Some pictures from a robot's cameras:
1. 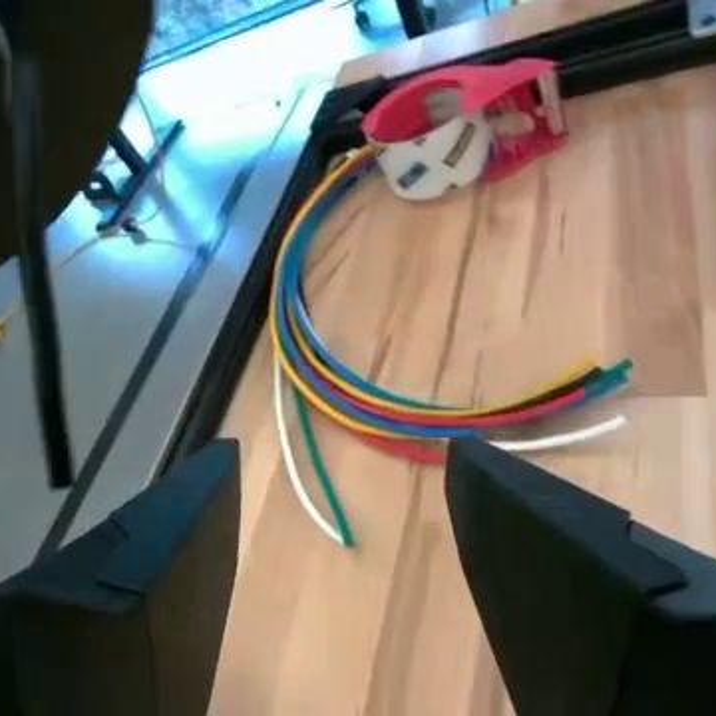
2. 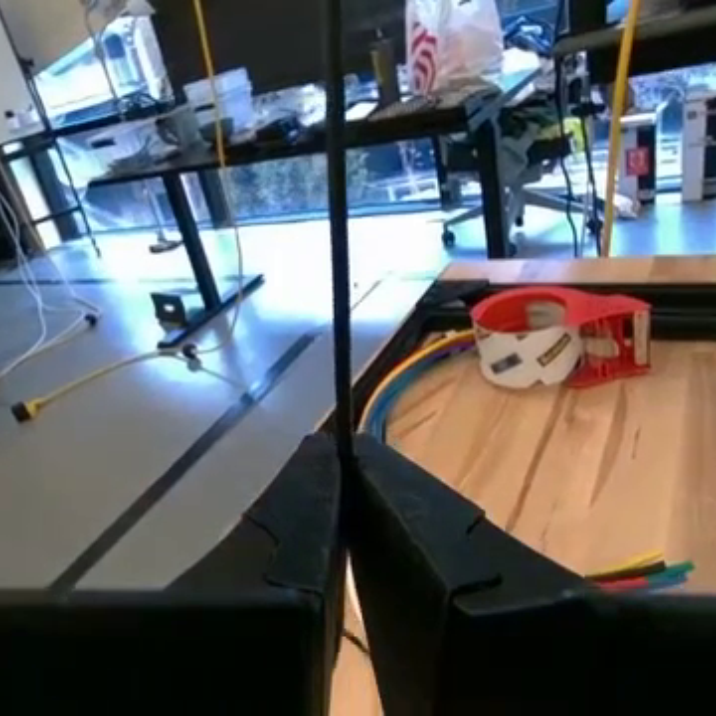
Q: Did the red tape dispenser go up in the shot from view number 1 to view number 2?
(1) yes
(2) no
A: 2
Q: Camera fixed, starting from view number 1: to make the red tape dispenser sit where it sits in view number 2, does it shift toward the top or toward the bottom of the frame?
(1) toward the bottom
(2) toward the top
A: 1
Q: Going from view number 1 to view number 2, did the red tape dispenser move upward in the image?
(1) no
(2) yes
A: 1
